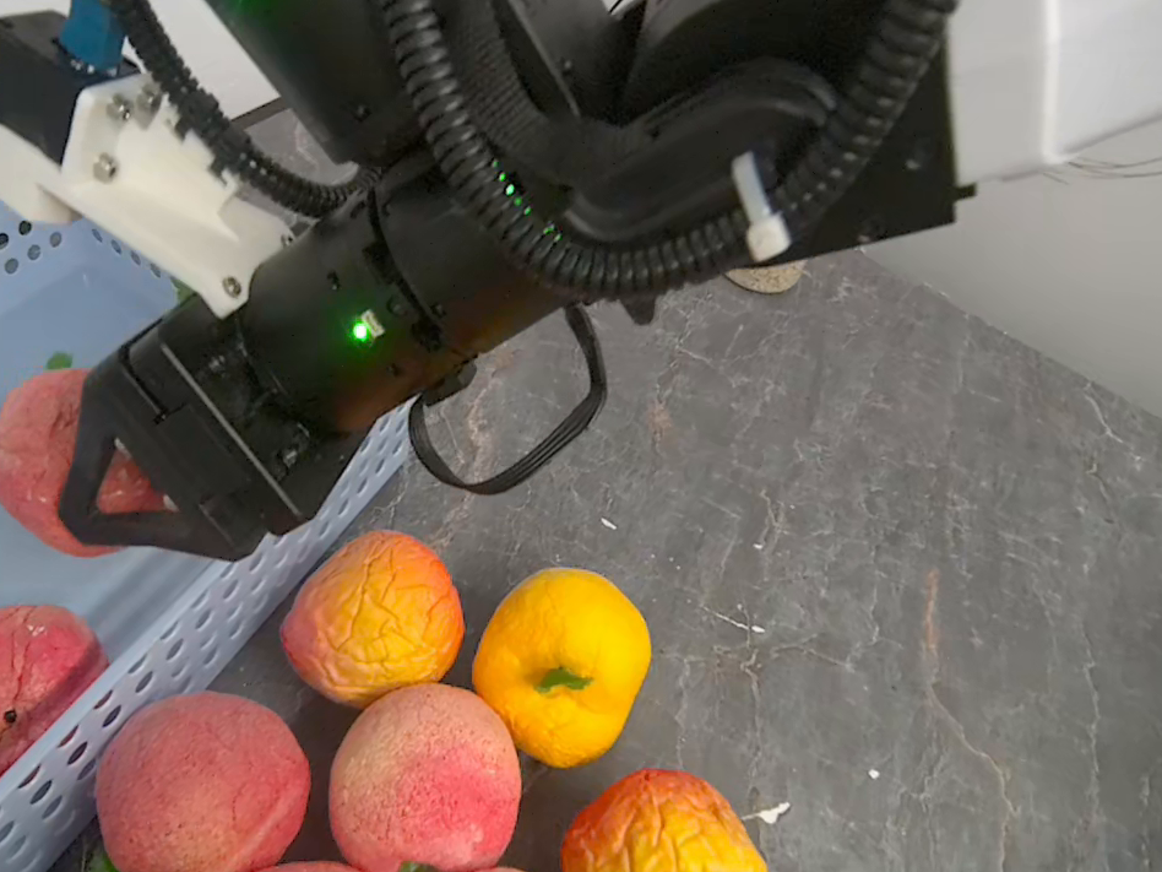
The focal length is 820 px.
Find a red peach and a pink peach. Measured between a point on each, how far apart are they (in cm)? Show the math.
Red peach: at (207, 765), depth ~ 27.0 cm
Pink peach: at (428, 765), depth ~ 27.7 cm
Difference across the image ~ 7.2 cm
Depth difference = 27.7 - 27.0 = 0.7 cm
Total distance = sqrt(difference across the image**2 + depth difference**2) = sqrt(7.2**2 + 0.7**2) = 7.2 cm
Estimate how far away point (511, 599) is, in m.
0.337
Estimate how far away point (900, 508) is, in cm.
47.6
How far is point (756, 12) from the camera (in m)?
0.161
